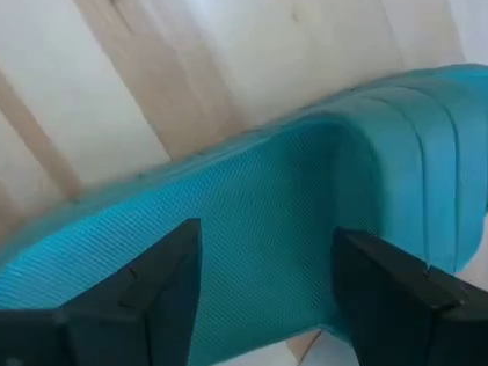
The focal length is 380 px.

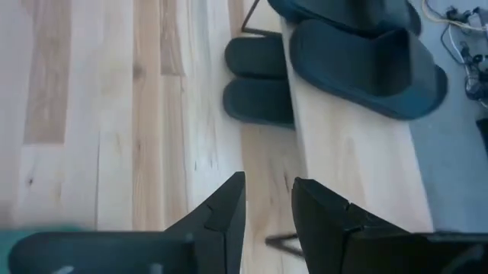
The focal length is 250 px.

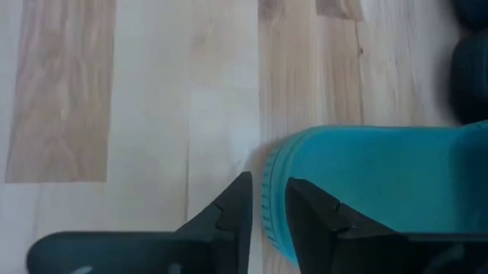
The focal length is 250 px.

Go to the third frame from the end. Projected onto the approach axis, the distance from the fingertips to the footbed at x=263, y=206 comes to 4.0 cm.
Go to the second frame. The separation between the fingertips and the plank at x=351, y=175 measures 24.6 cm.
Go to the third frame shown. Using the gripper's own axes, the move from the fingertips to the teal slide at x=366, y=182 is 6.2 cm right, 2.1 cm down and 3.1 cm forward.
